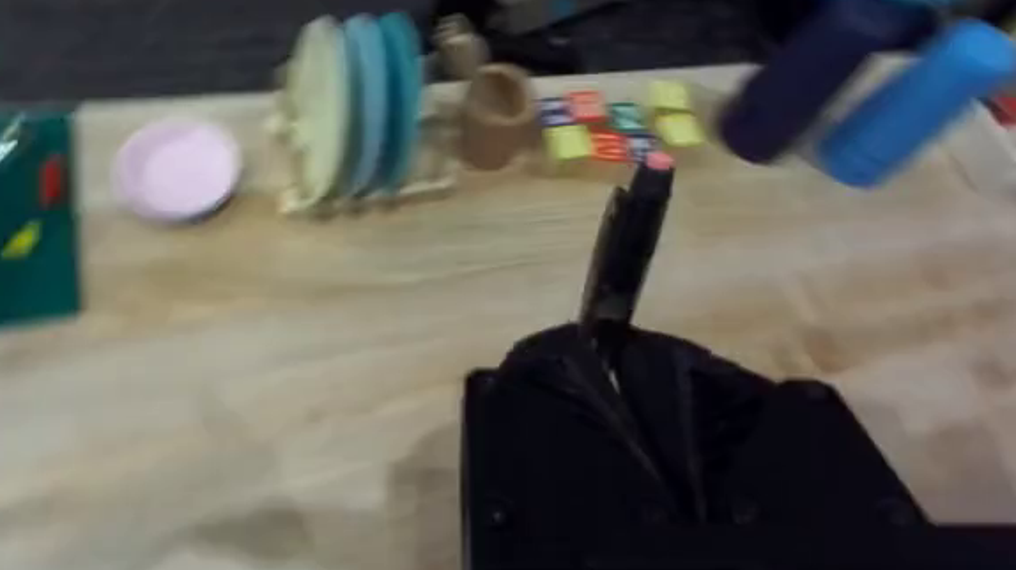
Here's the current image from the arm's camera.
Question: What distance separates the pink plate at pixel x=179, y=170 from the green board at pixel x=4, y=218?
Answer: about 11 cm

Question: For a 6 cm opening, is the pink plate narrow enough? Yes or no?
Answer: no

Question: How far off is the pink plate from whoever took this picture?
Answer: about 46 cm

